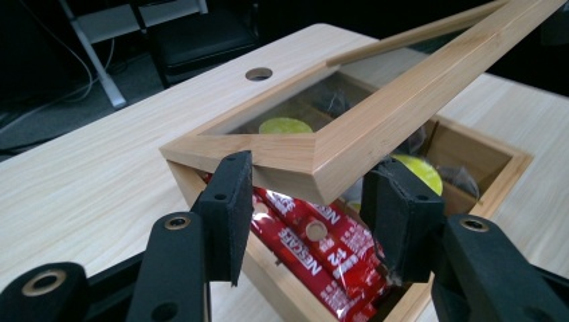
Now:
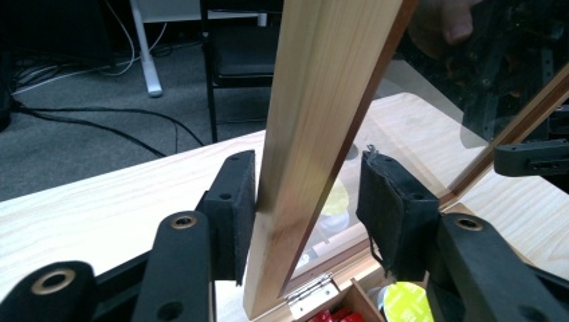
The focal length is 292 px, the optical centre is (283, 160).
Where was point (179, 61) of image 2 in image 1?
[136, 72]
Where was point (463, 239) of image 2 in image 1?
on the gripper
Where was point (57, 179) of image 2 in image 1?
hidden
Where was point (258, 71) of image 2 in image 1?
[204, 53]
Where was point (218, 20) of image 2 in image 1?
[162, 24]
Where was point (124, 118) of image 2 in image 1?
hidden
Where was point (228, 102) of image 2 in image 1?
hidden
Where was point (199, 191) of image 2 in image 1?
[142, 126]
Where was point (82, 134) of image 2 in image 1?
hidden
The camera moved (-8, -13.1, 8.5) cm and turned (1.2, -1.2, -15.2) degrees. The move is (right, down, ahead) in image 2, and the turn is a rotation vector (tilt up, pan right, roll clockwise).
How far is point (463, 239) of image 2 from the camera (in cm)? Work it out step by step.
In image 1: it moves with the camera, so can't triangulate
Depth ≈ 6.2 cm
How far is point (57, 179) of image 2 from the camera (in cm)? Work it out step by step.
In image 1: hidden, so can't triangulate
Depth ≈ 112.7 cm
